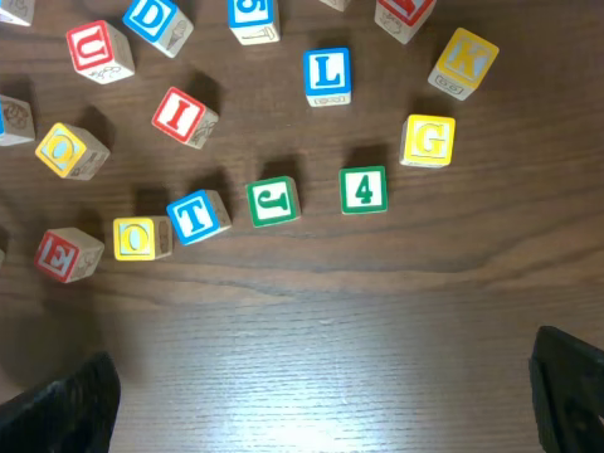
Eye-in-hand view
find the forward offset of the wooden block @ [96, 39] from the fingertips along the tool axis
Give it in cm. 23.7 cm.
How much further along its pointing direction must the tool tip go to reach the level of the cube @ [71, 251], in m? 0.184 m.
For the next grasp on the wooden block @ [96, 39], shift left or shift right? Left.
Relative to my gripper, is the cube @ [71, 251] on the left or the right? Left.
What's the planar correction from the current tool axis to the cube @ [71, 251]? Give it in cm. 17.4 cm left, then 6.7 cm down.
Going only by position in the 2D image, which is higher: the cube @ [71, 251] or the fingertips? The cube @ [71, 251].
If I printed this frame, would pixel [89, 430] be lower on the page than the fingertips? Yes.
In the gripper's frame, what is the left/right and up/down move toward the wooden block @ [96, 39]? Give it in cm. 15.2 cm left, then 7.1 cm up.
